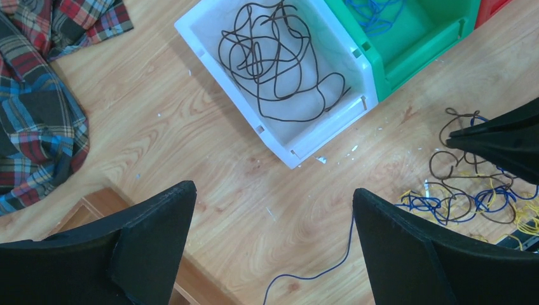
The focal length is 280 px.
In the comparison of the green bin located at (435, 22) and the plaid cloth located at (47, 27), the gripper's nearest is the green bin.
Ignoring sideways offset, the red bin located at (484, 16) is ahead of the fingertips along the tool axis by 21 centimetres.
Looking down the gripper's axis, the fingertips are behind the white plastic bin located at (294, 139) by 13 centimetres.
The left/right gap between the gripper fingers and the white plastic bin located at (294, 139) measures 2 centimetres right.
